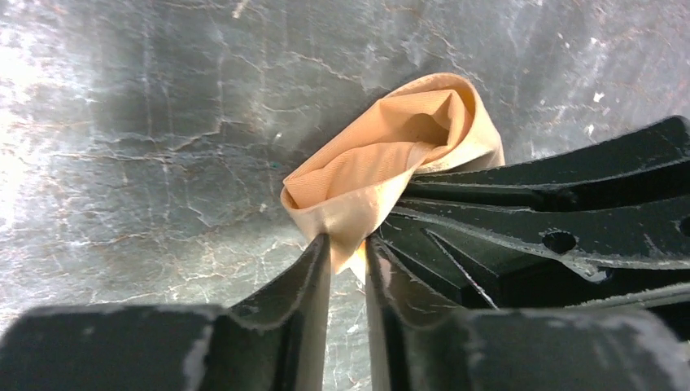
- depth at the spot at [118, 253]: 0.122m
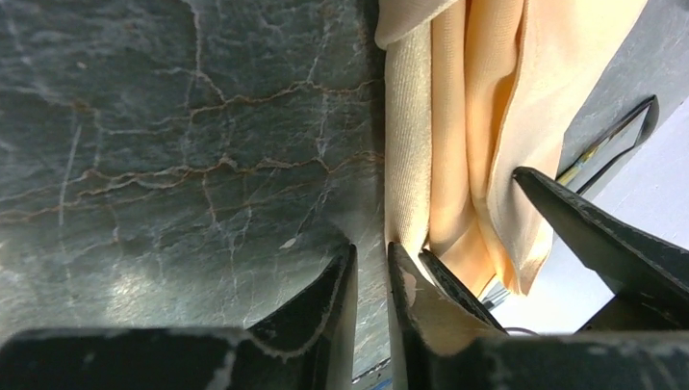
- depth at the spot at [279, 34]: 0.072m
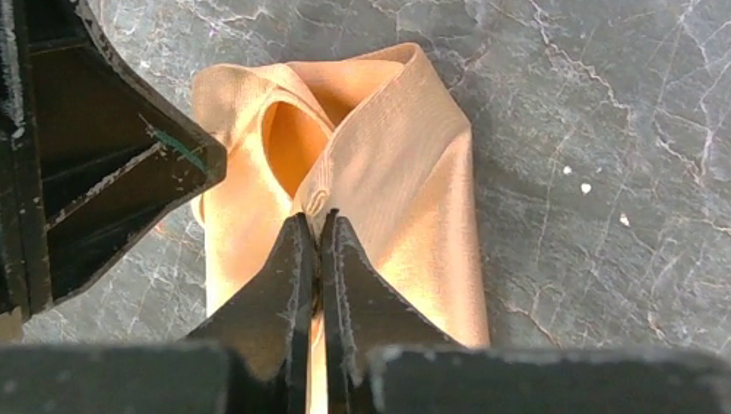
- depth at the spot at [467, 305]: 0.197m
